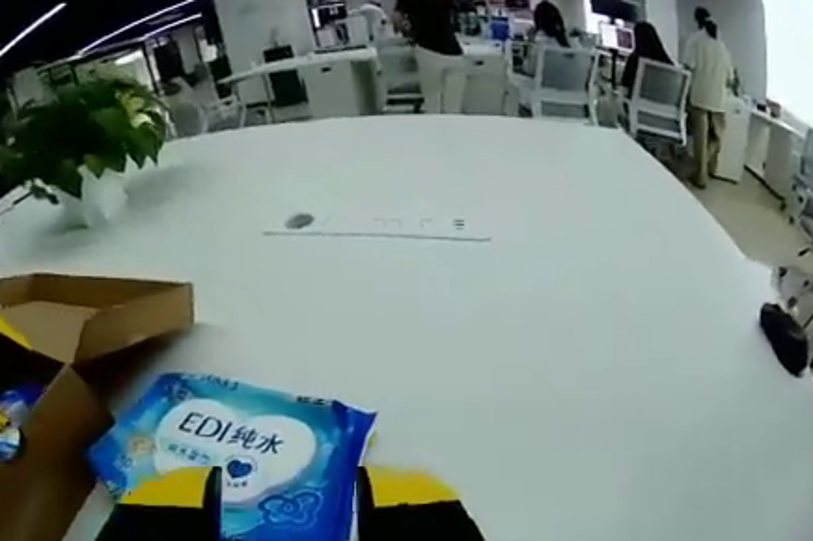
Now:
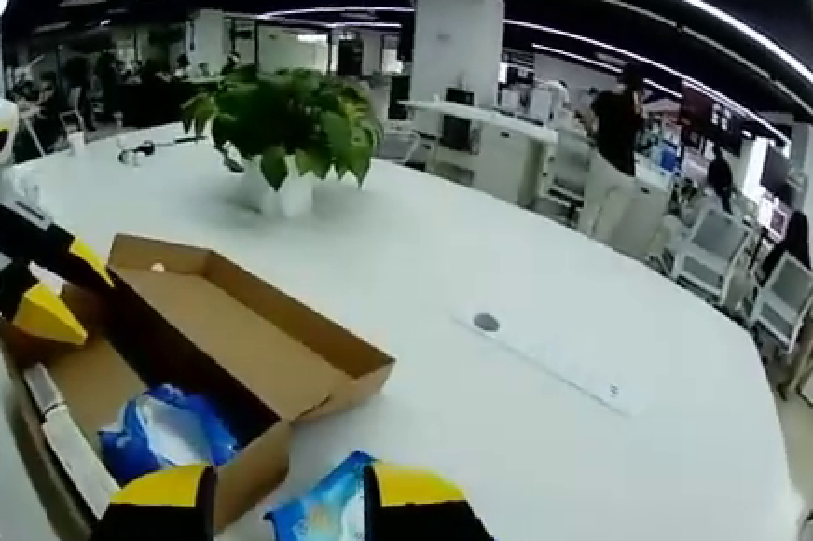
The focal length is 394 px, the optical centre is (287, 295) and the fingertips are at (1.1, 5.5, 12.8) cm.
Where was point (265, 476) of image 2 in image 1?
[86, 427]
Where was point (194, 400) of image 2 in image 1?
[26, 391]
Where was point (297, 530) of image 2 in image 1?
[120, 464]
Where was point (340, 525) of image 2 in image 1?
[154, 443]
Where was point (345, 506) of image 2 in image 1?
[158, 427]
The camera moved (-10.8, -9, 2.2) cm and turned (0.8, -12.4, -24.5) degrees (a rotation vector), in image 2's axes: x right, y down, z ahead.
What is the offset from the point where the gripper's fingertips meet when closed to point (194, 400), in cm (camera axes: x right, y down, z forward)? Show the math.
Match in image 1: (26, 391)
Lens distortion: too large to triangulate
Estimated depth ≈ 30.9 cm
Right of the camera ≈ -7.6 cm
Down from the camera ≈ 8.6 cm
From the fingertips = (right, down, depth) - fingertips = (-7.6, 8.6, 30.9) - (1.1, 5.5, 12.8) = (-8.7, 3.1, 18.1) cm
Between the fingers? no
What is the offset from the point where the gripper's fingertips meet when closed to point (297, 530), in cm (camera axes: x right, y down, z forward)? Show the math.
Match in image 1: (120, 464)
Lens distortion: too large to triangulate
Estimated depth ≈ 23.2 cm
Right of the camera ≈ 0.7 cm
Down from the camera ≈ 15.9 cm
From the fingertips = (right, down, depth) - fingertips = (0.7, 15.9, 23.2) - (1.1, 5.5, 12.8) = (-0.4, 10.4, 10.4) cm
Between the fingers? no
